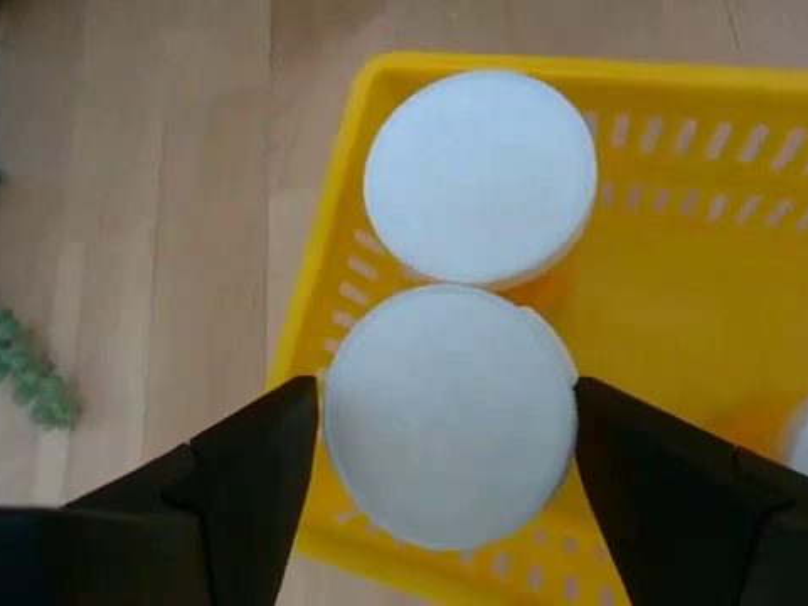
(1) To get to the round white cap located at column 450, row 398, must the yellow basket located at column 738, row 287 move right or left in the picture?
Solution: Left.
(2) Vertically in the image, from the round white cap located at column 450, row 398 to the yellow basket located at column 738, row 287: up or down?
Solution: Up.
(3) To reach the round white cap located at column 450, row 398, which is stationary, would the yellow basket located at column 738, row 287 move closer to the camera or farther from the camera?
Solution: Closer.
